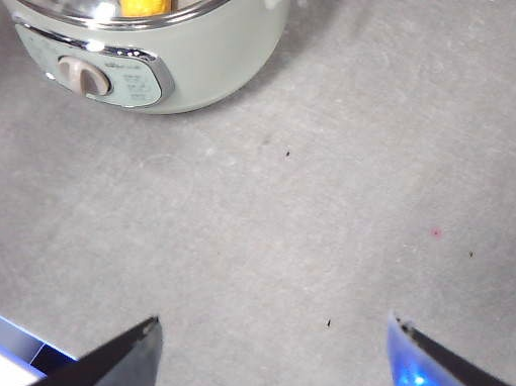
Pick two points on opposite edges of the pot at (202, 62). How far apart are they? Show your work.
Physical span ≈ 19.9 cm
Edges: (31, 57), (269, 57)
Span in pixels = 269 - 31 = 238 px
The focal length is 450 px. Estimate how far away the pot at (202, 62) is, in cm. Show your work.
Distance = focal length × physical span / span in pixels = 450 × 19.9 / 238 = 37.6 cm
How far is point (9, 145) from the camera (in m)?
0.429
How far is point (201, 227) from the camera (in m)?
0.421
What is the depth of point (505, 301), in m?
0.418
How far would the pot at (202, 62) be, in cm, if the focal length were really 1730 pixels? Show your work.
Distance = focal length × physical span / span in pixels = 1730 × 19.9 / 238 = 144.7 cm
